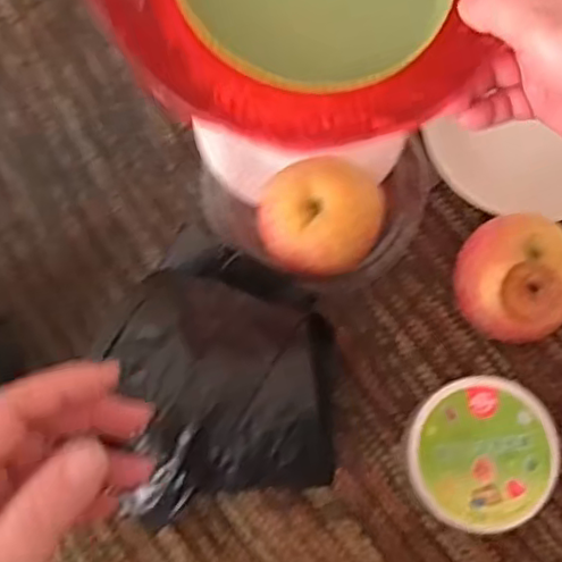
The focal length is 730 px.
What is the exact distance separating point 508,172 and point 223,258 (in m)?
0.198

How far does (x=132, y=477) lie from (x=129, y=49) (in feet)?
0.643

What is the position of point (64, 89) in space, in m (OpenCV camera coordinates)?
(-0.160, -0.145, 0.560)

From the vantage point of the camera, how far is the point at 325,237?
445mm

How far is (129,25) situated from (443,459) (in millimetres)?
277

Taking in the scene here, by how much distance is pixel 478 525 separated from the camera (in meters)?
0.393

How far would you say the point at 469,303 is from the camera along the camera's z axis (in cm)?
44.6

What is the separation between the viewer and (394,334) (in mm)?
476

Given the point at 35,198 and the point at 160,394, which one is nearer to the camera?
the point at 160,394

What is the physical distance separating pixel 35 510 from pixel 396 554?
23.7 centimetres

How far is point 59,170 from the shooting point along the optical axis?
54.2 cm

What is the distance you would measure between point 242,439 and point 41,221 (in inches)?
9.10

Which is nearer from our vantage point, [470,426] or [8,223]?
[470,426]

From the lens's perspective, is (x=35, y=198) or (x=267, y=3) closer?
(x=267, y=3)

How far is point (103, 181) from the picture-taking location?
53.4 cm

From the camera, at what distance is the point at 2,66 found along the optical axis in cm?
57.9

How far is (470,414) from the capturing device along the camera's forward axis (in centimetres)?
40.8

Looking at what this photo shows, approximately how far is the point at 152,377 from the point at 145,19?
0.186m

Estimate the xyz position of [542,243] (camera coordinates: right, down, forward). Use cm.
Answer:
(15.7, -2.3, 42.5)

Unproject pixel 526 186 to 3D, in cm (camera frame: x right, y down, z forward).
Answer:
(16.4, -6.3, 47.1)

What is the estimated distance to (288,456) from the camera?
41.6 cm
